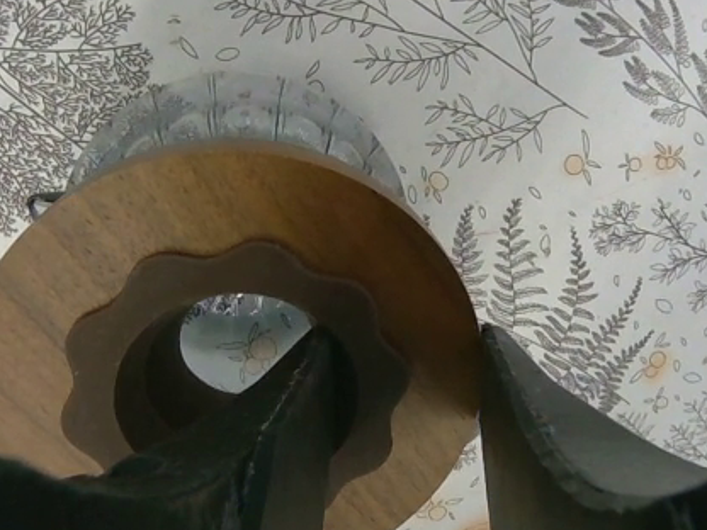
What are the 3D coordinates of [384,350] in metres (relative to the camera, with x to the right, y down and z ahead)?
(0.007, 0.017, 0.134)

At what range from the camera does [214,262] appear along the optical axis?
0.410 feet

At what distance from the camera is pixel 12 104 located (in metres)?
0.212

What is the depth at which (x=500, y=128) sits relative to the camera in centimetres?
24.4

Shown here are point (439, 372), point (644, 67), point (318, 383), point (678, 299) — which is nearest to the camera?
point (318, 383)

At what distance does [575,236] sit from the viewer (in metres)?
0.266

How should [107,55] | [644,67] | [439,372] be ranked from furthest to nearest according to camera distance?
[644,67]
[107,55]
[439,372]

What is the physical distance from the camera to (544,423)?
0.086 m

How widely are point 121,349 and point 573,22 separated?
0.194m

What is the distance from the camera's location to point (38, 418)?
0.439 feet

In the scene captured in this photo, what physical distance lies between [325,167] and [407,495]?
2.99 inches

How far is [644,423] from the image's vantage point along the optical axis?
0.307 meters

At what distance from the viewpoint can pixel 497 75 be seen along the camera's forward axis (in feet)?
0.779

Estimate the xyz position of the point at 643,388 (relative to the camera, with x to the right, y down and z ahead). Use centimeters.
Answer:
(13.5, 5.7, 29.9)

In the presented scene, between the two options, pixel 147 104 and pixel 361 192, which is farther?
pixel 147 104

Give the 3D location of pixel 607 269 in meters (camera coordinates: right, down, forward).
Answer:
(0.108, 0.002, 0.274)

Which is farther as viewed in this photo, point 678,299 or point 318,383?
point 678,299

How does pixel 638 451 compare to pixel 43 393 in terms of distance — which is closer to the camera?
pixel 638 451

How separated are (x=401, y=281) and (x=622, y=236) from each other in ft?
0.576

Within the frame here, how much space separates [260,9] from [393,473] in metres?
0.151

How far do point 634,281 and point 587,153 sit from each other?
0.064 meters

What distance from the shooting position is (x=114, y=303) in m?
0.127

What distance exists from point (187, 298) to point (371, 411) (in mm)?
44
